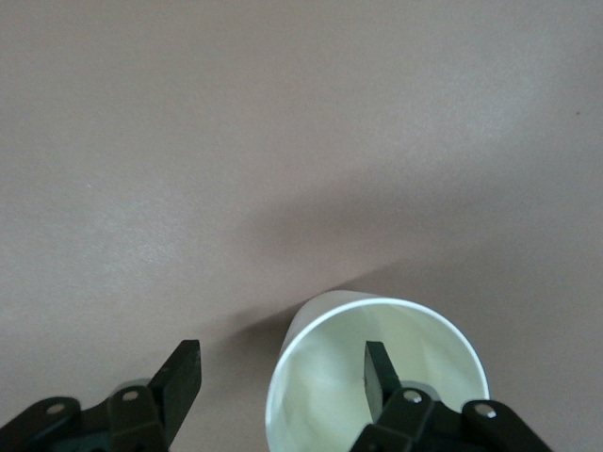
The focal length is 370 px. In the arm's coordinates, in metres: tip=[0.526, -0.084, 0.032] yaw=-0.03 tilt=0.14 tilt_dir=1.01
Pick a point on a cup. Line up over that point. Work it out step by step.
Cup: pixel (330, 387)
Where the gripper would land: (281, 368)
Error right in the picture: about 0.027 m
Error up in the picture: about -0.025 m
Picture right, in the arm's axes = (cos(yaw), sin(yaw)) = (cos(-0.03), sin(-0.03)) = (1.000, -0.030)
Picture up, in the arm's axes = (-sin(yaw), cos(yaw)) = (0.030, 1.000)
Move = error right * picture right + error up * picture up = 0.027 * (1.000, -0.030) + (-0.025) * (0.030, 1.000) = (0.026, -0.026) m
New position = tip + move = (0.526, -0.084) + (0.026, -0.026) = (0.552, -0.110) m
Length of the move = sqrt(0.026^2 + (-0.026)^2) = 0.037 m
Lined up before moving (within 0.02 m)? 0.037 >= 0.02, so no
